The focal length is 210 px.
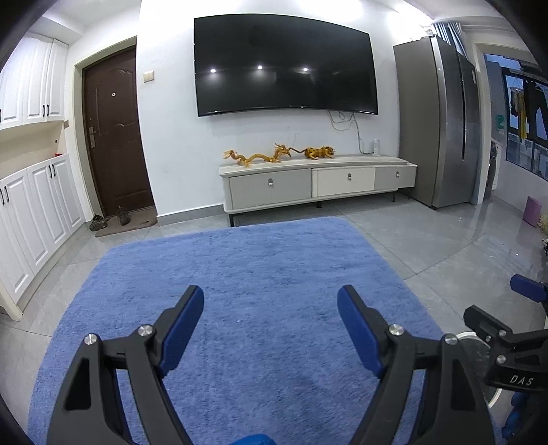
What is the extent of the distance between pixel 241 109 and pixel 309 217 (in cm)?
97.0

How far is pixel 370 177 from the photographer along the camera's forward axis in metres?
1.604

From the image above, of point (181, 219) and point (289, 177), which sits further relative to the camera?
point (181, 219)

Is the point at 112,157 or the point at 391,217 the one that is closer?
the point at 391,217

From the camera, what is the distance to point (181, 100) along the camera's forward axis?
125.1 centimetres

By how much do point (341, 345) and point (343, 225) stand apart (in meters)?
0.283

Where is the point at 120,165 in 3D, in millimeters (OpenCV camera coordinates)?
(-1665, -722, 1806)

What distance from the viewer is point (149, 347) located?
2.46 inches

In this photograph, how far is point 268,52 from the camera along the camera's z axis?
1.158 meters

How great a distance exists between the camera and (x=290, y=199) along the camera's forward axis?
1523 mm

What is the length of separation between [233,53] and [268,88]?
39.5 cm

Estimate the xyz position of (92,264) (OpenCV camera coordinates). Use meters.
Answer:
(-1.384, 0.265, 1.183)

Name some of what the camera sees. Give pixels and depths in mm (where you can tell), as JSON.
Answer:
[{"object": "steel refrigerator", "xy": [438, 119]}, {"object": "low cabinet", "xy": [318, 181], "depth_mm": 1512}, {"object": "dark television", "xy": [284, 65], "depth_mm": 1236}, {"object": "brown door", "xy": [114, 136], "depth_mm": 1647}]

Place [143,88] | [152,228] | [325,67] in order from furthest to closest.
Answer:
[152,228], [325,67], [143,88]

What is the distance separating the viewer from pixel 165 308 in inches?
10.31

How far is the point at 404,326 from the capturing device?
20.1cm

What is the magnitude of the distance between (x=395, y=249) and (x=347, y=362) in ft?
3.879

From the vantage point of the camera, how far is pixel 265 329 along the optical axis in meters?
0.230
